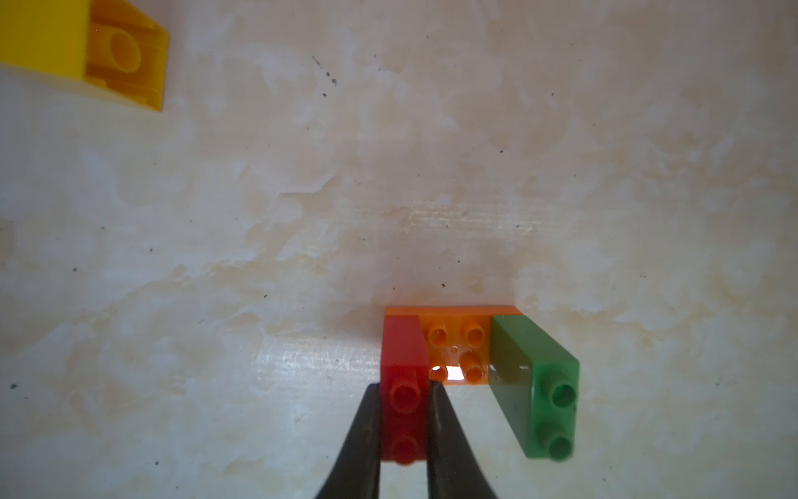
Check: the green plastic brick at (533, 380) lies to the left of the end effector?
No.
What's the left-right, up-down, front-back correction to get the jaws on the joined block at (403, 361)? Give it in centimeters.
Right 0.0 cm, then up 2.0 cm, then back 0.2 cm.
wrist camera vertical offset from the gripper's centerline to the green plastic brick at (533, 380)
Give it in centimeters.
Up 0.9 cm.
